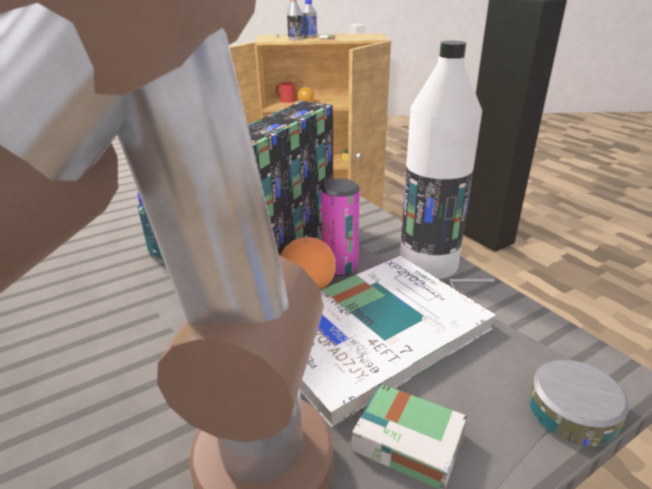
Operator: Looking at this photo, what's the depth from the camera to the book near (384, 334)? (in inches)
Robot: about 22.2 inches
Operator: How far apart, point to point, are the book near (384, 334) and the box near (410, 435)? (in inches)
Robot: about 5.6 inches
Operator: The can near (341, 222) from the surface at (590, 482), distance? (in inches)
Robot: about 41.7 inches
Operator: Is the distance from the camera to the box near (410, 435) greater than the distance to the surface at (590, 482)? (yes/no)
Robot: no
